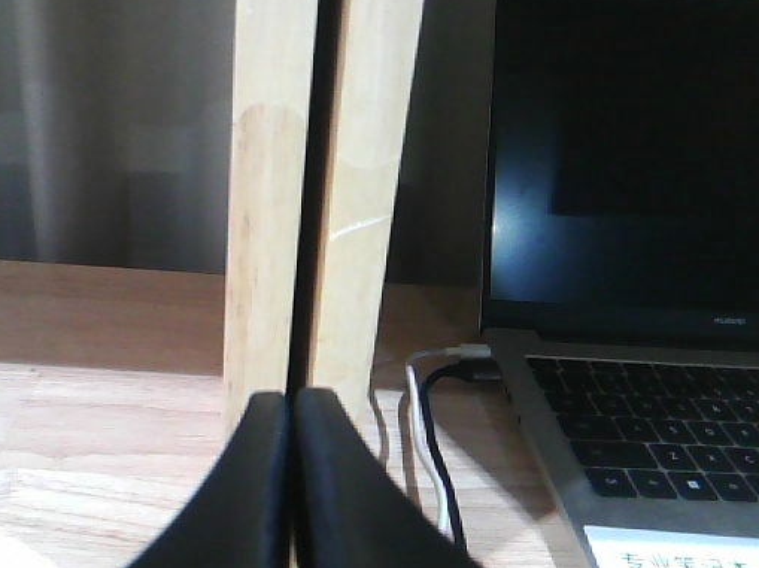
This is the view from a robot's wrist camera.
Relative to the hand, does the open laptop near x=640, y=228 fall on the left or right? right
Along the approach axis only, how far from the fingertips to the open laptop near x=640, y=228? 31.6 centimetres
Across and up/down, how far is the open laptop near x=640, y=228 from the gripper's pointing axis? right 21.5 centimetres / down 7.7 centimetres
